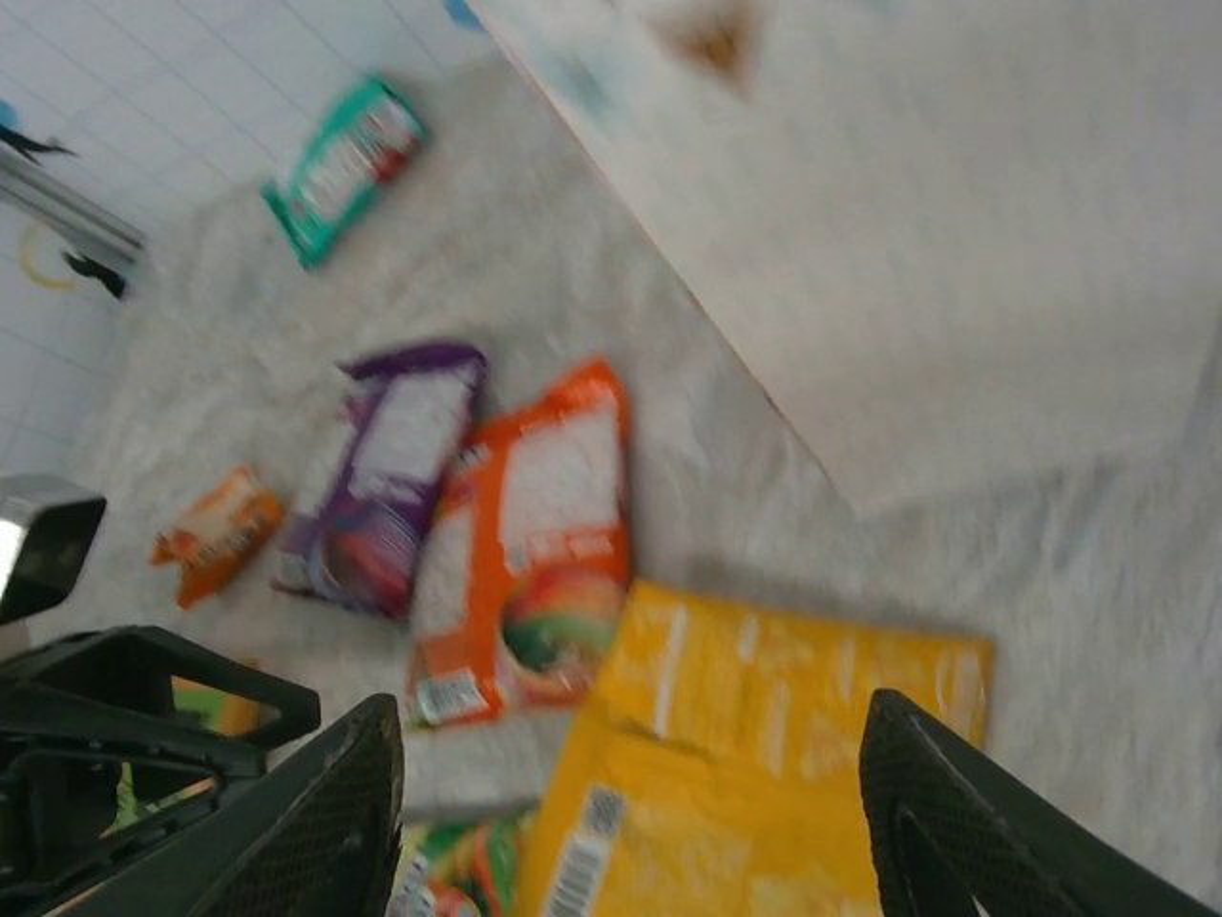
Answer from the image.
**Question:** The yellow packet at (701, 797): which way does the teal packet at (371, 132) have to move to get there, right or left?
**Answer:** right

**Question:** in the picture, is the yellow packet at (701, 797) down or up relative to the teal packet at (371, 132)?
**Answer:** down

**Question:** If someone dragged the yellow packet at (701, 797) to the teal packet at (371, 132), would that drag bring the object closer to the camera or farther from it?
**Answer:** farther

